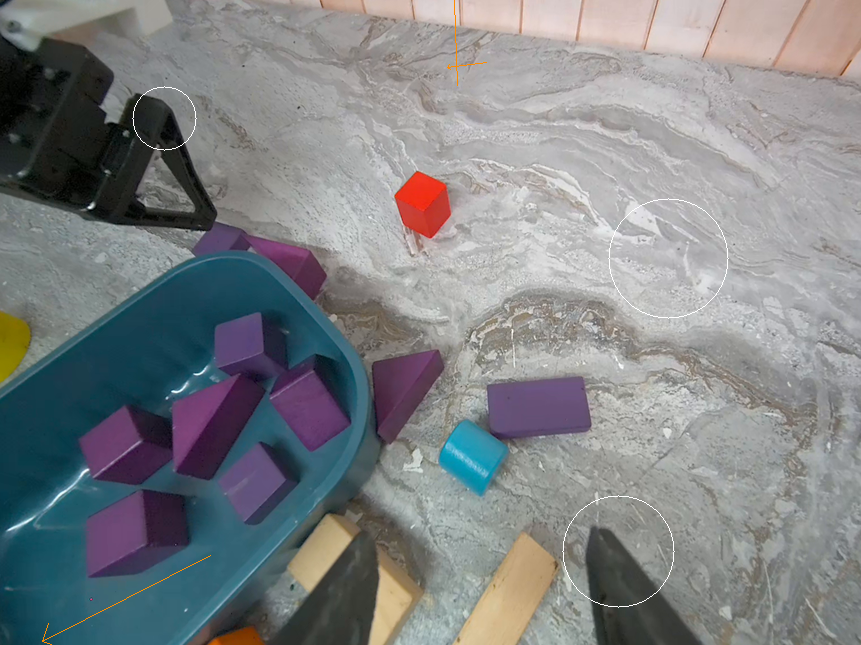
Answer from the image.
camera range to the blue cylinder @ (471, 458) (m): 0.21
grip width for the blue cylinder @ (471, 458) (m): 0.03
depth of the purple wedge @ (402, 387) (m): 0.23
